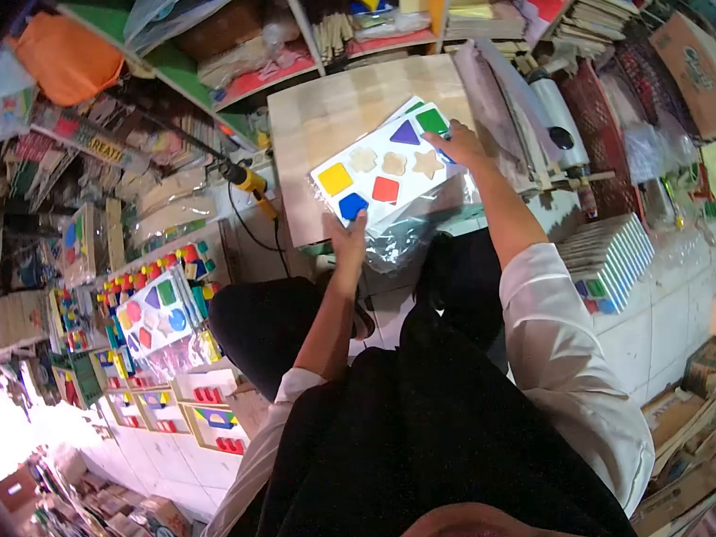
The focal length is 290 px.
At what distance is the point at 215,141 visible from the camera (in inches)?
36.75

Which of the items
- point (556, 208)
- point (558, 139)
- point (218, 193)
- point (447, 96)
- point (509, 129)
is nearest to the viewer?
point (558, 139)

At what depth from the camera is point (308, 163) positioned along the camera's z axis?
0.59m

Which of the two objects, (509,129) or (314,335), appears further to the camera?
(509,129)

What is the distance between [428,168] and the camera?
0.53m

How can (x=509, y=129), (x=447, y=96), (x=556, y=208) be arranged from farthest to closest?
(x=556, y=208) > (x=447, y=96) > (x=509, y=129)

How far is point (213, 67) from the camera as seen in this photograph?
0.50 metres

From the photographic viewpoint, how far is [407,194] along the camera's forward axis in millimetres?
534

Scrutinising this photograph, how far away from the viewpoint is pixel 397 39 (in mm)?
515

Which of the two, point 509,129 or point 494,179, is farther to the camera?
point 509,129

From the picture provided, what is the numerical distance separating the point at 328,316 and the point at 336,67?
0.58 m

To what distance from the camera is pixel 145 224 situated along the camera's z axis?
2.902ft

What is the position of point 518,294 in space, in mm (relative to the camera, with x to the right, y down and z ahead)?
(180, 29, 286)

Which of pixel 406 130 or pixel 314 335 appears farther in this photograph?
pixel 406 130

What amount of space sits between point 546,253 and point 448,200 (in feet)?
1.02

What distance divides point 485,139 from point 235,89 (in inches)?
24.35

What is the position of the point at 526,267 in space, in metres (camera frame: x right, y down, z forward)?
(0.194, -0.002, 0.294)

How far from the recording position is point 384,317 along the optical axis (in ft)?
3.03

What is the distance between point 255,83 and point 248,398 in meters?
0.92

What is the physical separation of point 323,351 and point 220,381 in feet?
2.77

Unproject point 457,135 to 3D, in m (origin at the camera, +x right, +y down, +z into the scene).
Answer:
(0.184, -0.252, 0.481)

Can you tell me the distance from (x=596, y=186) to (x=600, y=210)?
0.307ft

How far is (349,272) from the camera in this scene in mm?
462
